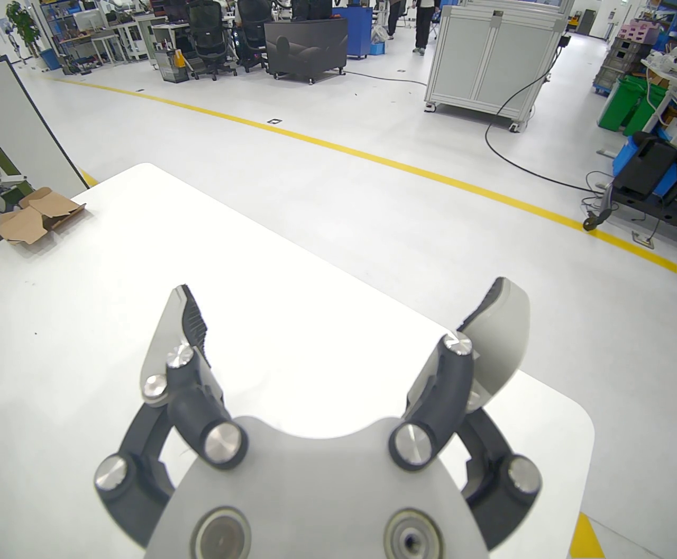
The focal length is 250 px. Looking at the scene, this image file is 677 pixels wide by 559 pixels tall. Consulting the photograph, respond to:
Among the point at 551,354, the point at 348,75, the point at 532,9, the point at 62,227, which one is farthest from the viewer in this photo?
the point at 348,75

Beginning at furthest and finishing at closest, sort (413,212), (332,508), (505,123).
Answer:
1. (505,123)
2. (413,212)
3. (332,508)

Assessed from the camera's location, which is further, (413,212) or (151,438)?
(413,212)

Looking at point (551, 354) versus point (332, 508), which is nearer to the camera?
point (332, 508)

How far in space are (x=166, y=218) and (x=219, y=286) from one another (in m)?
0.222

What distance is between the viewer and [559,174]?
5.913 feet

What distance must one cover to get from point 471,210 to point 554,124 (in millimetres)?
2057

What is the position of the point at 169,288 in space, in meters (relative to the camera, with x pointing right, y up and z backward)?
(-0.263, -0.036, -0.391)

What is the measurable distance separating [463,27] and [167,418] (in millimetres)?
2875

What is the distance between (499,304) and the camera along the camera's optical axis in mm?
82

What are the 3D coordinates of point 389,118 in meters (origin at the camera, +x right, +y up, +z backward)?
(0.510, 1.406, -2.386)

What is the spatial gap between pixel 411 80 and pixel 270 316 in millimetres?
3857

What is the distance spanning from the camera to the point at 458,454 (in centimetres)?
24.6

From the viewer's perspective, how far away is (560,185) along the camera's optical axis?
1700mm

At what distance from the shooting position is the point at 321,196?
5.174 feet

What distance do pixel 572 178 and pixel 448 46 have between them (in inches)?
57.79

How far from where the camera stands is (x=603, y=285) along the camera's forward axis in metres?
1.138

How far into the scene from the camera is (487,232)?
4.513ft

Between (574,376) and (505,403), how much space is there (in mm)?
939

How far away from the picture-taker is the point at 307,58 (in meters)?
2.601

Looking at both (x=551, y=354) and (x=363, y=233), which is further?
(x=363, y=233)

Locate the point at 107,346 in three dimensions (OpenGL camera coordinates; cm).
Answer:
(-31.8, -11.3, -33.0)

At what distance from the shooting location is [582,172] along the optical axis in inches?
72.17
